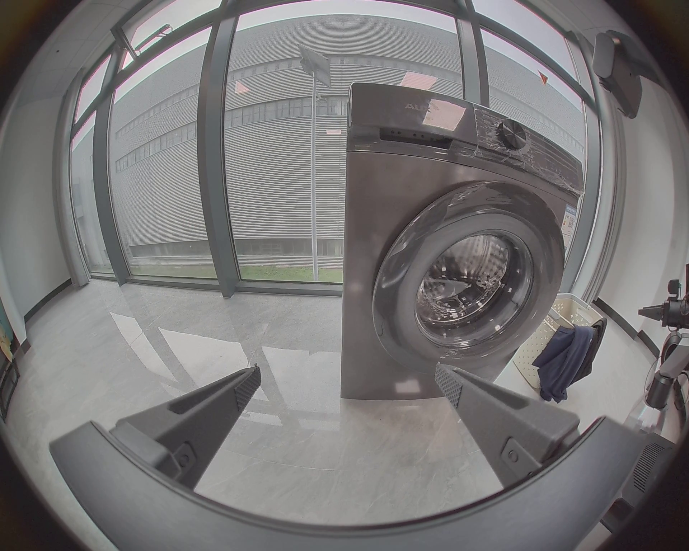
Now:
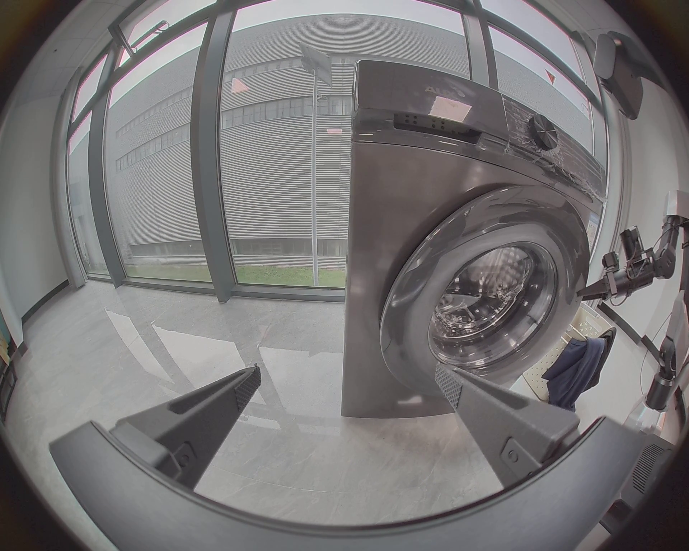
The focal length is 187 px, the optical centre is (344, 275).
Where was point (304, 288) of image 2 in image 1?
[305, 284]
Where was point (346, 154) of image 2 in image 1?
[344, 155]
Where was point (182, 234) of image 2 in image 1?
[183, 234]
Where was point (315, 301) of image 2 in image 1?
[315, 295]
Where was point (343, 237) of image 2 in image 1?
[341, 237]
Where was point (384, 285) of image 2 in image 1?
[375, 269]
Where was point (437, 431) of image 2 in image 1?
[431, 414]
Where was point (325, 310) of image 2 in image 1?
[325, 303]
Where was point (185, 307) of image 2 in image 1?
[189, 302]
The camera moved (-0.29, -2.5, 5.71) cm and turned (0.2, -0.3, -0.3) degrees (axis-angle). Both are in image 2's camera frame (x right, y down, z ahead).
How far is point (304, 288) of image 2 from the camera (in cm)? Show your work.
Match in image 1: (305, 284)
Lens distortion: small
Without the rotation = (305, 284) rotated by (-0.2, 0.3, 0.3) degrees = (306, 284)
Shift in y = 284 - 288 = -4 px, too small to triangulate
Depth by eye ~ 117.2 cm
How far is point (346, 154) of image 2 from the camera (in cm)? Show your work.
Match in image 1: (344, 155)
Lens distortion: too large to triangulate
Depth by eye ~ 83.4 cm
